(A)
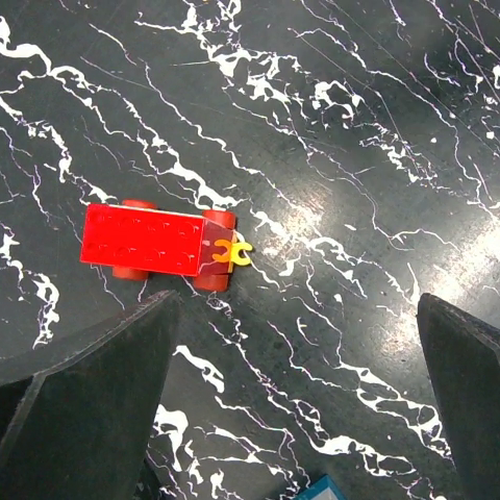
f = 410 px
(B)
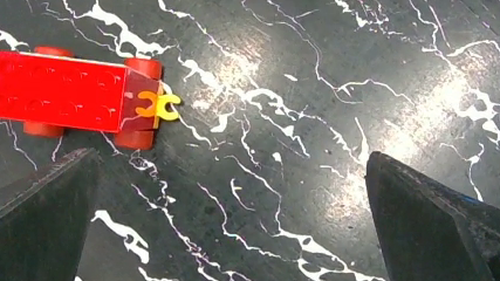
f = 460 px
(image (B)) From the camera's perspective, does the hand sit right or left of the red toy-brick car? right
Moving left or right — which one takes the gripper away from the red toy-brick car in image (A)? right
